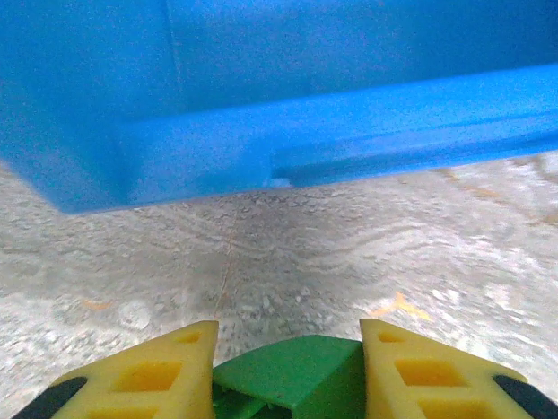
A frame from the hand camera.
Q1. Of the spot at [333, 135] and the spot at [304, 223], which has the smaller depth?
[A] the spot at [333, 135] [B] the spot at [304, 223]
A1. [A]

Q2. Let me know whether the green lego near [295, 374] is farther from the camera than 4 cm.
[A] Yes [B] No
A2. [A]

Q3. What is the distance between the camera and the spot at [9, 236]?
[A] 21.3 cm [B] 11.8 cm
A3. [B]

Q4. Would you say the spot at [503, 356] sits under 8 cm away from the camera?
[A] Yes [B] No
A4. [B]

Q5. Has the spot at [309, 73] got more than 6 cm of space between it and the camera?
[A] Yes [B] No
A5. [A]

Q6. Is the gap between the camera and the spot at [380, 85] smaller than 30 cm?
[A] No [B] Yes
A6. [B]

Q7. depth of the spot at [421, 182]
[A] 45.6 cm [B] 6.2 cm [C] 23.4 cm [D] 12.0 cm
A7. [D]

